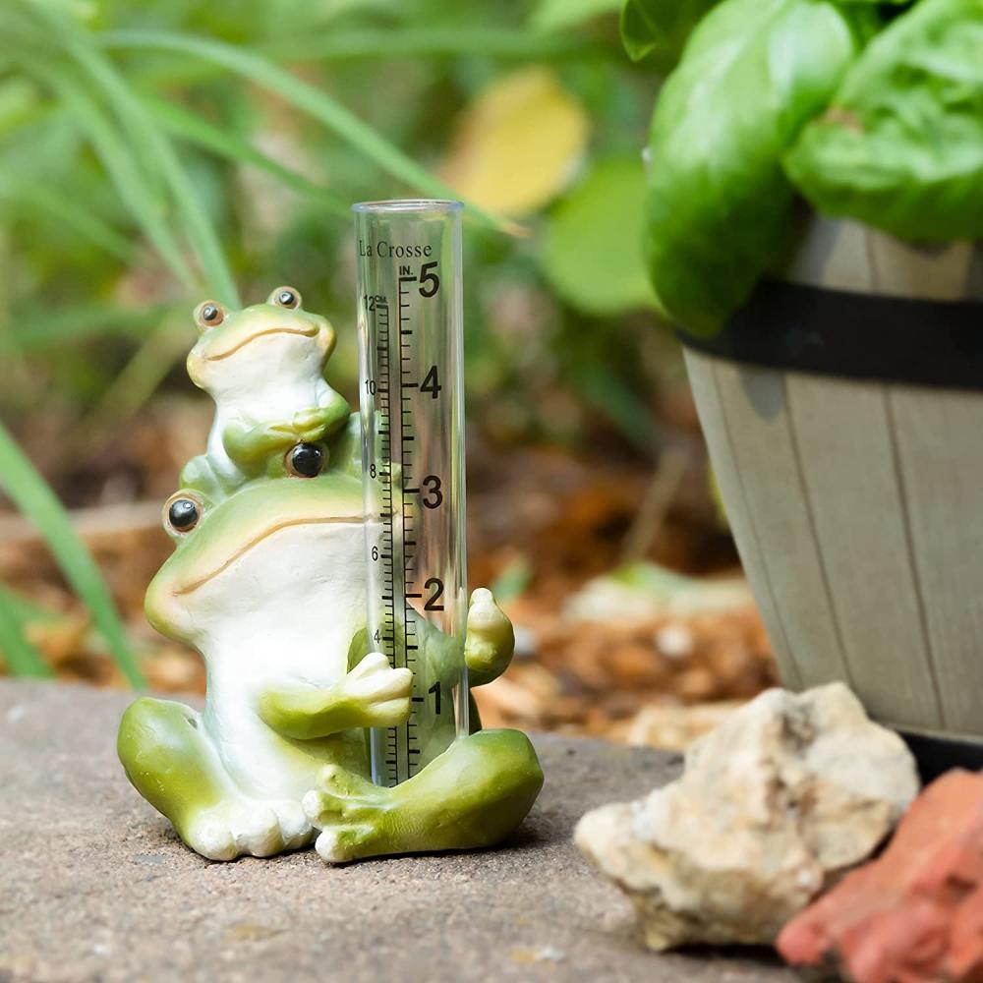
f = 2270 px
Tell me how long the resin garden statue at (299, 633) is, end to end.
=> about 0.138 metres
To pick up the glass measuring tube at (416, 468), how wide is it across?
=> about 0.024 metres
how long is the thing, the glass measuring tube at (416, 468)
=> about 0.138 metres
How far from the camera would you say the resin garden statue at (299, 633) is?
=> about 0.551 metres
